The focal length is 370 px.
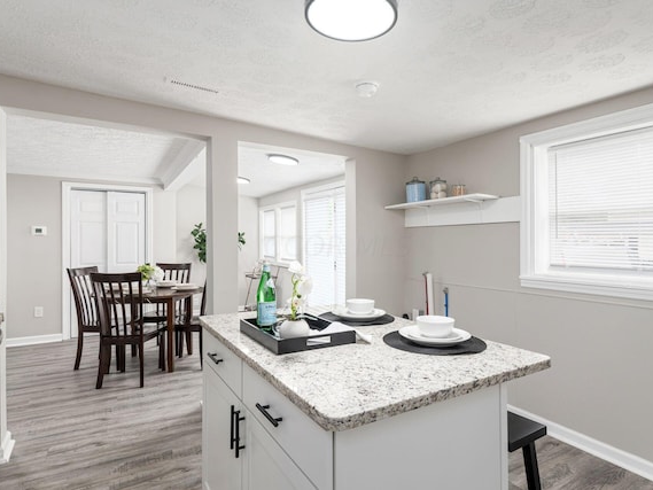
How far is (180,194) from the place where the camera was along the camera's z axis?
21.9 ft

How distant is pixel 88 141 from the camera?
3.77 metres

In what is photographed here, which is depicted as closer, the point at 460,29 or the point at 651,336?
the point at 460,29

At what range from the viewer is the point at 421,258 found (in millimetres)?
3698

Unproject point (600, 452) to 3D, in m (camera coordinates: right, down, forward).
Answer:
(1.75, 1.32, 2.33)

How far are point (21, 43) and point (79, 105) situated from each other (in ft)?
1.90

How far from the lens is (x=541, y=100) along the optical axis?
7.78 feet

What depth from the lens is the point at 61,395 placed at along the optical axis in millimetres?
3287

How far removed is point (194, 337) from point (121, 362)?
137cm

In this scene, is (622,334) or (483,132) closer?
(622,334)

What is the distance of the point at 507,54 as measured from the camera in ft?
5.98

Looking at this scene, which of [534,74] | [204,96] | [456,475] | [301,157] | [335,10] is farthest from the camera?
[301,157]

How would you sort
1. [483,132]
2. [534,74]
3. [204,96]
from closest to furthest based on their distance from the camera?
1. [534,74]
2. [204,96]
3. [483,132]

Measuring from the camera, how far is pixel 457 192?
3.19 meters

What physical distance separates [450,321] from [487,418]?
13.7 inches

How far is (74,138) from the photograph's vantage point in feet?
12.0

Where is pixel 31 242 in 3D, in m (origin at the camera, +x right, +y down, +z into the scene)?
(-3.79, -0.03, 4.92)

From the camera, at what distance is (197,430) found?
266 centimetres

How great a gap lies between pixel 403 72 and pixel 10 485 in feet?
10.2

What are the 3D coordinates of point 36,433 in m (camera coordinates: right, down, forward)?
(-2.00, 1.30, 2.64)

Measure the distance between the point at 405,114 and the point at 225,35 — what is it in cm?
143

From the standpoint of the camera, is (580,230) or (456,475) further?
(580,230)

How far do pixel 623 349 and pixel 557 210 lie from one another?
1010 millimetres
